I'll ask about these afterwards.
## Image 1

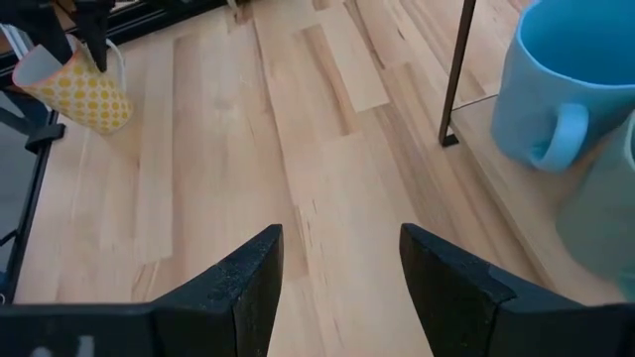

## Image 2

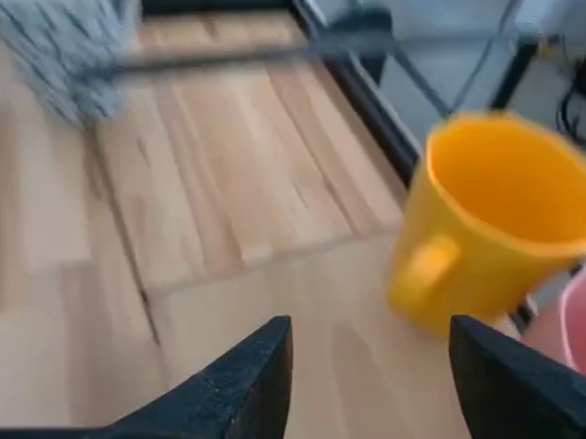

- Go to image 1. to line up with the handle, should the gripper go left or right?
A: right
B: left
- A
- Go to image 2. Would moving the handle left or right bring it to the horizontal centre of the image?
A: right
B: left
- B
